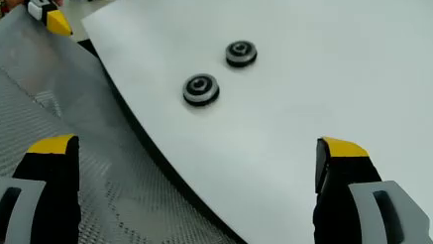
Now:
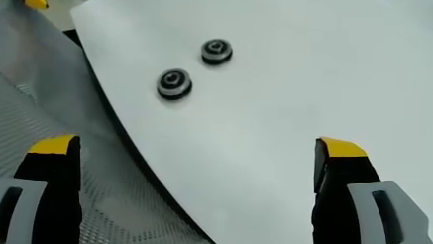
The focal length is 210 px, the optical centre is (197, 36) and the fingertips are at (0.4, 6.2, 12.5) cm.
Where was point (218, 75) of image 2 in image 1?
[244, 78]
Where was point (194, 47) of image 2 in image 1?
[217, 50]
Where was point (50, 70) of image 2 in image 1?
[67, 83]
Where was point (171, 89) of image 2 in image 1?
[198, 95]
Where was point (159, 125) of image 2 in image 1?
[186, 132]
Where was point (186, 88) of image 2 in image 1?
[214, 93]
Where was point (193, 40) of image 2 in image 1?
[214, 43]
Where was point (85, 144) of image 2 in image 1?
[105, 151]
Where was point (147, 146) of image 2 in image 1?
[174, 154]
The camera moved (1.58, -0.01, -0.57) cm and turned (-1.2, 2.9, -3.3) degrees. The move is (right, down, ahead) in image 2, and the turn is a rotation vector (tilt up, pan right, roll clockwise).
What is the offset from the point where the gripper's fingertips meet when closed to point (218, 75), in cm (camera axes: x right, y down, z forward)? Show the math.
Match in image 1: (244, 78)
Lens distortion: too large to triangulate
Estimated depth ≈ 26.8 cm
Right of the camera = (x - centre x) × depth / focal length = (218 - 197) × 26.8 / 210 = 2.7 cm
Down from the camera = (y - centre y) × depth / focal length = (75 - 36) × 26.8 / 210 = 5.0 cm
Offset = (right, down, depth) - fingertips = (2.7, 5.0, 26.8) - (0.4, 6.2, 12.5) = (2.3, -1.2, 14.3) cm
Between the fingers? no
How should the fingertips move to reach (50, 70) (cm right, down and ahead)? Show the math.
Match in image 1: (67, 83)
Lens distortion: too large to triangulate
Estimated depth ≈ 26.1 cm
Right of the camera ≈ -22.7 cm
Down from the camera ≈ 5.3 cm
Offset = (right, down, depth) - fingertips = (-22.7, 5.3, 26.1) - (0.4, 6.2, 12.5) = (-23.1, -0.9, 13.6) cm
Between the fingers? no
